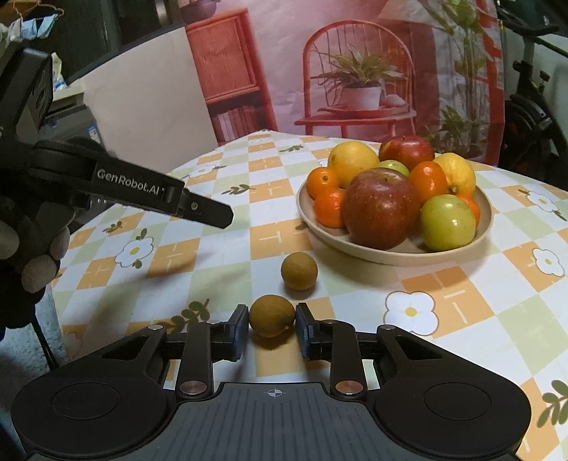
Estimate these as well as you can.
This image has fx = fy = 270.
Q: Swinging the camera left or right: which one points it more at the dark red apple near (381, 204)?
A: Right
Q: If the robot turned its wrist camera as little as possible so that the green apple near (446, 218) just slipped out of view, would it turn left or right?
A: Left
